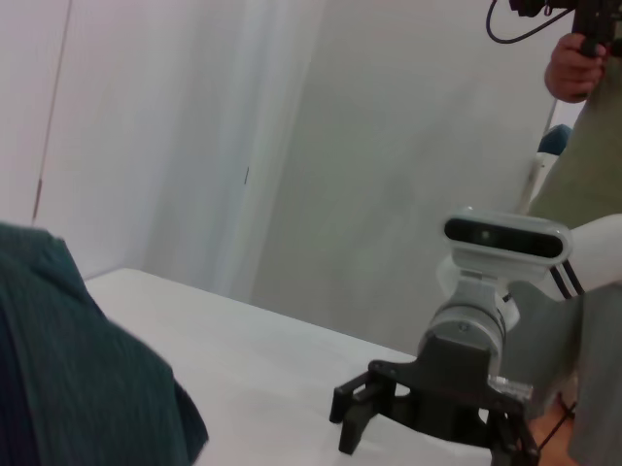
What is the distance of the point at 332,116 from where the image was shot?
1746 mm

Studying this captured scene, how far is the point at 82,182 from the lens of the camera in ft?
2.373

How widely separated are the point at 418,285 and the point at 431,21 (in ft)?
2.509

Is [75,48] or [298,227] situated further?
[298,227]

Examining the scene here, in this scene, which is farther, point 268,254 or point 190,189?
point 268,254

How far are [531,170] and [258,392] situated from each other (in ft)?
4.455

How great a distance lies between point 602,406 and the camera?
3.188 ft

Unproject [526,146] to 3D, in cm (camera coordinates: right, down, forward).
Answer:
(63.9, -26.0, 172.3)

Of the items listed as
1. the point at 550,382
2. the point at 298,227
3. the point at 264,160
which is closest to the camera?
the point at 550,382

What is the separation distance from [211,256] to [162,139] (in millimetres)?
452

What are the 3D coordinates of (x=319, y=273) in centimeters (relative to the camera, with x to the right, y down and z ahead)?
(4.4, 11.4, 180.6)

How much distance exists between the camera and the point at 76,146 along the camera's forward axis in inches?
27.15

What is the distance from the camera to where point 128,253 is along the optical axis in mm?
904

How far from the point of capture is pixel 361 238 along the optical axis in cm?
178.3

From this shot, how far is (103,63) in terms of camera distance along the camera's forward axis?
694 mm

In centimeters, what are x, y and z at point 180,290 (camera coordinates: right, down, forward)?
(-18.2, 8.0, 86.6)

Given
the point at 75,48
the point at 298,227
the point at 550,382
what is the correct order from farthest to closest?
the point at 298,227
the point at 550,382
the point at 75,48

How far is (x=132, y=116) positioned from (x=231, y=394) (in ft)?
1.331

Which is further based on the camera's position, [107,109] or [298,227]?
[298,227]

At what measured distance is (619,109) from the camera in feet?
3.029

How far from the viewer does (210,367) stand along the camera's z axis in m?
0.653

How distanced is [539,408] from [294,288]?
878 millimetres

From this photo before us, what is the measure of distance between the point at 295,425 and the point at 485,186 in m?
1.327
